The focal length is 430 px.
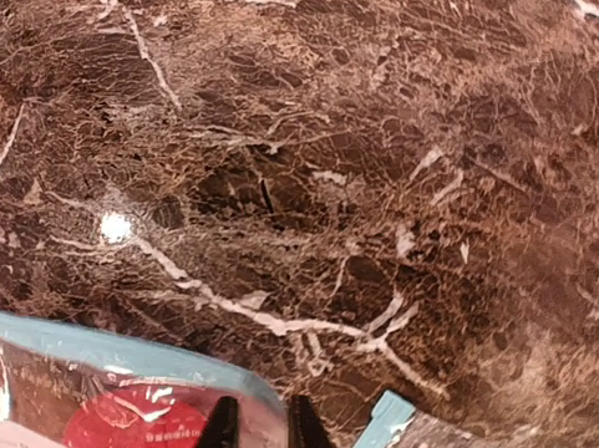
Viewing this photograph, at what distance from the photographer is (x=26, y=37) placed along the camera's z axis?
224 mm

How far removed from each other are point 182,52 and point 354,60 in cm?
9.4

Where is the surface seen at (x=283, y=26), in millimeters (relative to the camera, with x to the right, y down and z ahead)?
(-8, -108, 218)

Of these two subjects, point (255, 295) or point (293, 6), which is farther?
point (293, 6)

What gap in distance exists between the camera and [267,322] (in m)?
0.194

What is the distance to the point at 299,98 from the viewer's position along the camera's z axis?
8.29 inches

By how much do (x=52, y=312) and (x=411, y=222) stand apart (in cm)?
18.9

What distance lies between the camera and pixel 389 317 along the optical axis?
19.3 cm

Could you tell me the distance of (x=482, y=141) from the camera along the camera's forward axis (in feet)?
0.672

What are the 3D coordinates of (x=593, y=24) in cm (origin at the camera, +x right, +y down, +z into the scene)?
(19.8, -12.6, 21.5)

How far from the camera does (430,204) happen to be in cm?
20.0

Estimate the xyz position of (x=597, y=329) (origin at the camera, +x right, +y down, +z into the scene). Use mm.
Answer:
(160, 58, 187)

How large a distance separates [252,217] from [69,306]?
107mm

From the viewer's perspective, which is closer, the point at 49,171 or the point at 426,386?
the point at 426,386

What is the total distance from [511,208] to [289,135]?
0.119m

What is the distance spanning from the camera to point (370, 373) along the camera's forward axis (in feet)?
0.620

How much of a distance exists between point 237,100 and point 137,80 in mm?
60

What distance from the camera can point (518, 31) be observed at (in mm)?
215

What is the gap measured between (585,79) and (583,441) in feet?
0.675

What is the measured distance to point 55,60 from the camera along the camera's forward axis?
0.220 m
